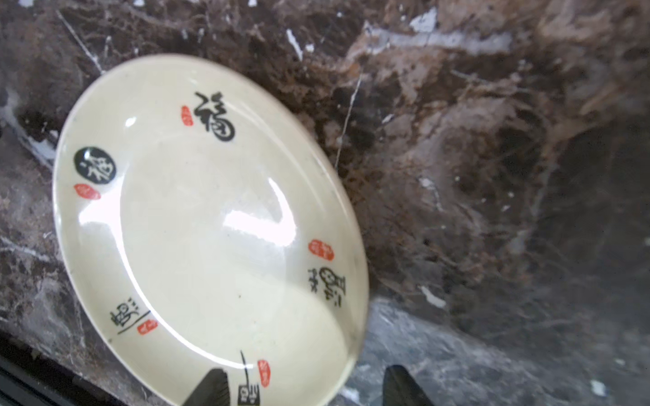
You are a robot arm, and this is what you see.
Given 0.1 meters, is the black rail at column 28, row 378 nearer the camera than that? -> no
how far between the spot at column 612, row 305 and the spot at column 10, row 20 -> 0.270 meters
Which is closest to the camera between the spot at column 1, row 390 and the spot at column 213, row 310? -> the spot at column 213, row 310
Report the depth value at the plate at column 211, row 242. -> 0.132 meters
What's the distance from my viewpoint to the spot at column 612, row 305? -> 0.098 meters
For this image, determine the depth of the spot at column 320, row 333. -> 0.120 meters
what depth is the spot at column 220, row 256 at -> 0.133 meters
